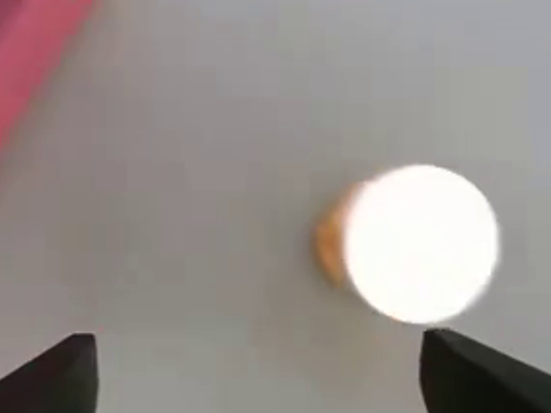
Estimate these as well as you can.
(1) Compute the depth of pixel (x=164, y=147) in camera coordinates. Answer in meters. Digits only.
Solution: 0.247
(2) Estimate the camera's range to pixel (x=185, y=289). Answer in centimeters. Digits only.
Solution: 24.6
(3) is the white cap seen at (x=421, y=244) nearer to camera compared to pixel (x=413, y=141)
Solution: yes
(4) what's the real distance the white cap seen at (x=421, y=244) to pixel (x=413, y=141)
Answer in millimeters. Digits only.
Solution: 77
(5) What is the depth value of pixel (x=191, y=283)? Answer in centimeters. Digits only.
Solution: 24.6
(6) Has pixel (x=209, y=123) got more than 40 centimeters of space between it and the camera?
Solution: no
